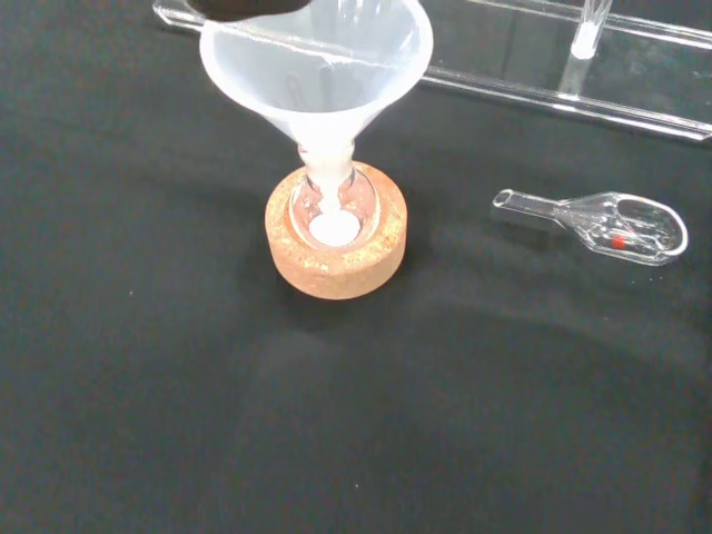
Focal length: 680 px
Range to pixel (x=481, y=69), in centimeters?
That's 47.6 cm.
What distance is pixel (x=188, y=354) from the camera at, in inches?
Looks like 14.2 in.
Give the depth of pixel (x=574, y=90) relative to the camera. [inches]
18.3 in.
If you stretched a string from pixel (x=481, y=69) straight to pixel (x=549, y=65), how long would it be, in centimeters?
About 4.8 cm, straight-line.
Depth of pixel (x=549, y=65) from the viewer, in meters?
It's 0.478 m away.
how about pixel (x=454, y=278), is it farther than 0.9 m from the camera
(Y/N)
N.
